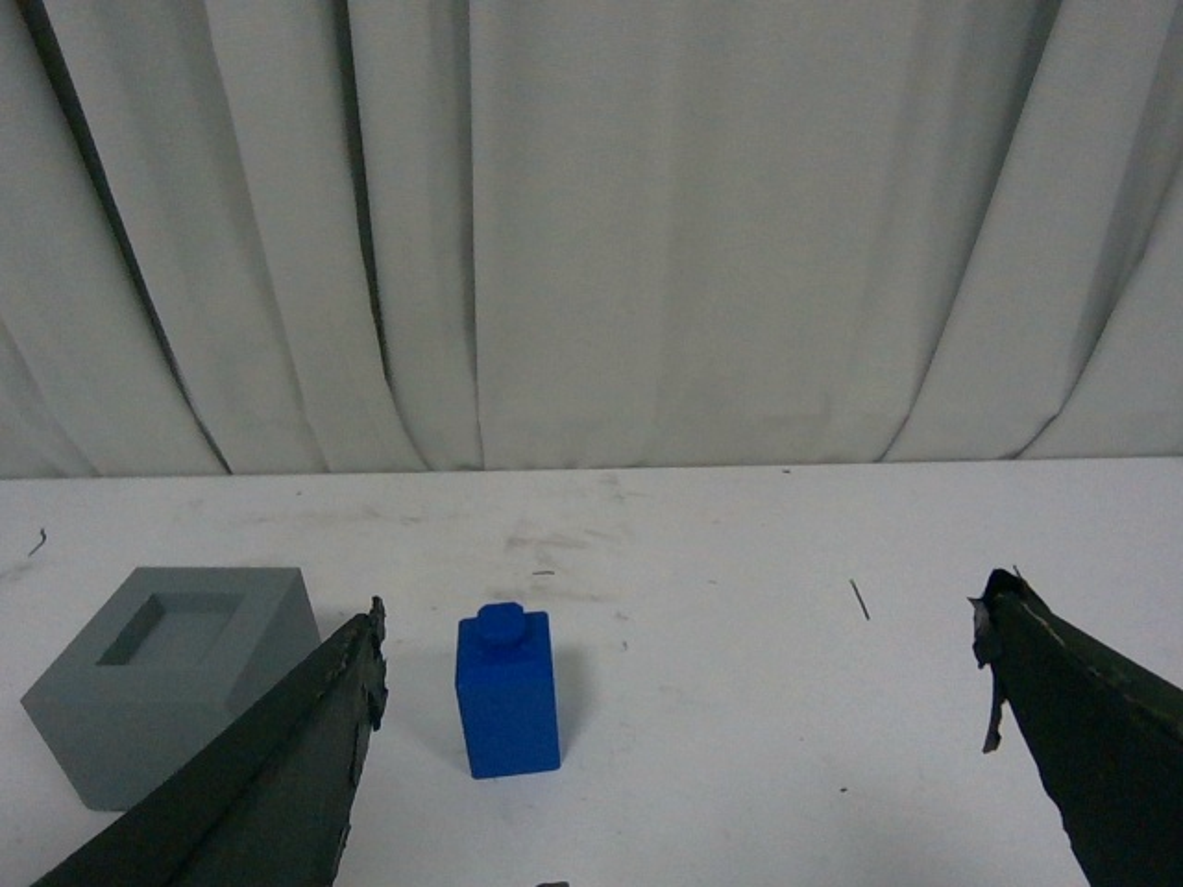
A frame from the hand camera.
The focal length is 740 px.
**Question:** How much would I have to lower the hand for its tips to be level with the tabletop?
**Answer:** 26 centimeters

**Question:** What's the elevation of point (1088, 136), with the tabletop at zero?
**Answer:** 27 centimeters

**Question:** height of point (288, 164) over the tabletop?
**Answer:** 26 centimeters

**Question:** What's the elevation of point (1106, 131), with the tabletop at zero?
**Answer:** 27 centimeters

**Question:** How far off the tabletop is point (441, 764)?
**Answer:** 0 centimeters

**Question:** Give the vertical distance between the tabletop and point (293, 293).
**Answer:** 17 centimeters

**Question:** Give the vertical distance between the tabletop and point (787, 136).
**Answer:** 27 centimeters

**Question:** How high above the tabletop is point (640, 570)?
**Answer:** 0 centimeters

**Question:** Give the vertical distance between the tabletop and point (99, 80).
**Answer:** 31 centimeters

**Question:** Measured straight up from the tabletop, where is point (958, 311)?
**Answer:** 14 centimeters

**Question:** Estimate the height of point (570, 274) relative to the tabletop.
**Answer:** 18 centimeters

